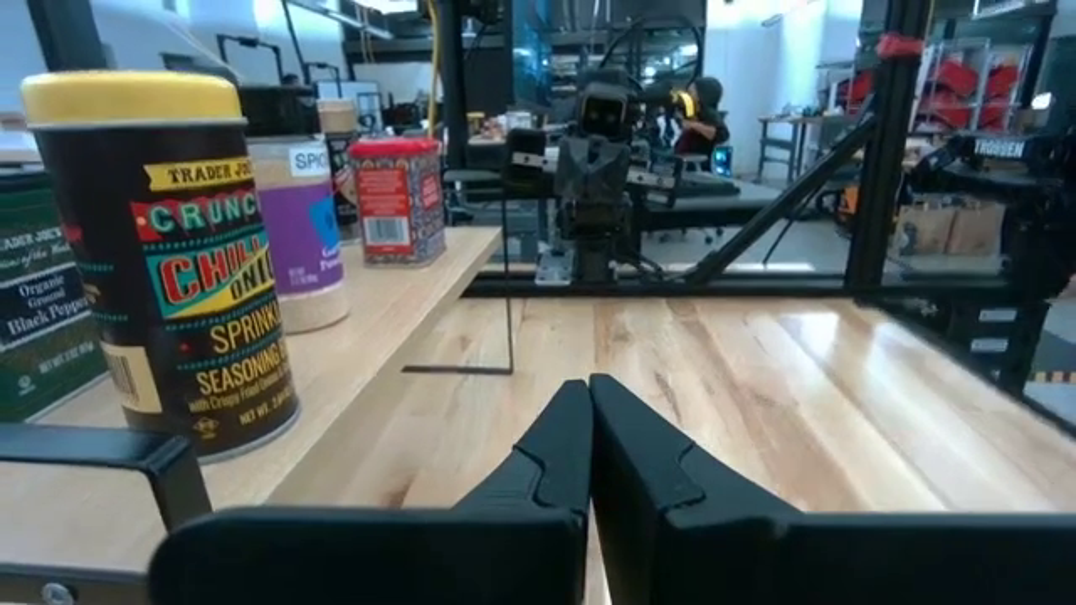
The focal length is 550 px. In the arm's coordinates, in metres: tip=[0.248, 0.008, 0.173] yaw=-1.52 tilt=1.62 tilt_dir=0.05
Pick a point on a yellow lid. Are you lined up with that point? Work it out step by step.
Yellow lid: pixel (73, 98)
Spot straight below the gripper: below the image
Error right in the image: about -0.123 m
Error up in the image: about 0.041 m
Image right, in the arm's axes = (cos(yaw), sin(yaw)) = (cos(-1.52), sin(-1.52)) = (0.051, -0.999)
Image up, in the arm's axes = (-sin(yaw), cos(yaw)) = (0.999, 0.051)
Move = error right * image right + error up * image up = -0.123 * (0.051, -0.999) + 0.041 * (0.999, 0.051) = (0.035, 0.125) m
Goal = tip + move = (0.248, 0.008) + (0.035, 0.125) = (0.283, 0.133) m
Distance to move = sqrt(0.035^2 + 0.125^2) = 0.130 m
Lined up (within 0.02 m)? 0.130 >= 0.02, so no
